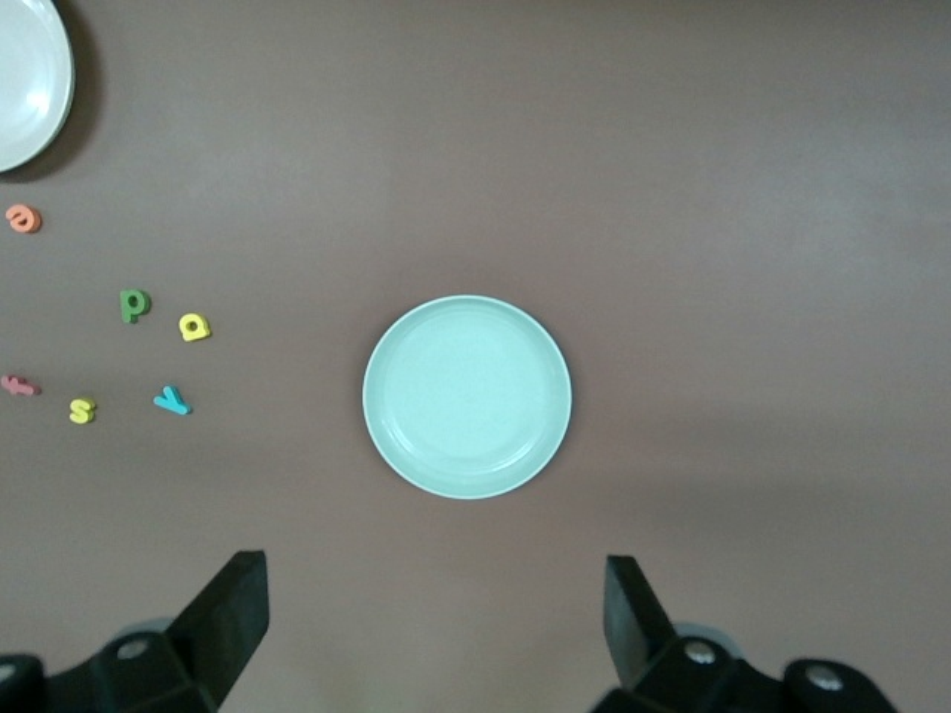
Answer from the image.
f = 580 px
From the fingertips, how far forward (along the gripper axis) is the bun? Can't see any bun
